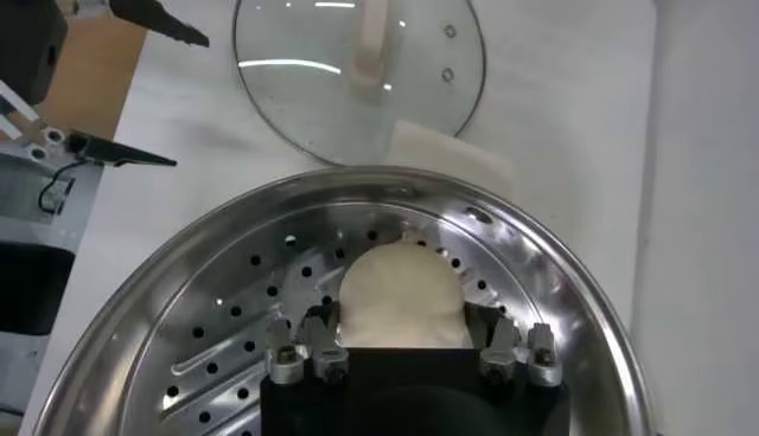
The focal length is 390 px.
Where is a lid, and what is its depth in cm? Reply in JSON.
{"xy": [357, 65], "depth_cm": 39.6}
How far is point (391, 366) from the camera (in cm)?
15.0
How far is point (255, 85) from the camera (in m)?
0.40
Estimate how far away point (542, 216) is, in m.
0.45
